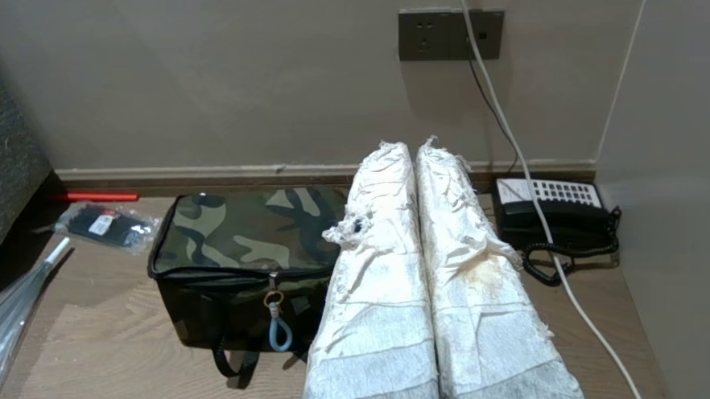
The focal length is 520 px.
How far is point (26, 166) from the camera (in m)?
1.014
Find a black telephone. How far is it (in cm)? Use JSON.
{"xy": [581, 222], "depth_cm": 95.3}
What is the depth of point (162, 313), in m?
0.942
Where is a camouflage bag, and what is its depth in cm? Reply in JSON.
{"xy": [241, 258], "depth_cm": 78.5}
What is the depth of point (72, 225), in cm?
110.5
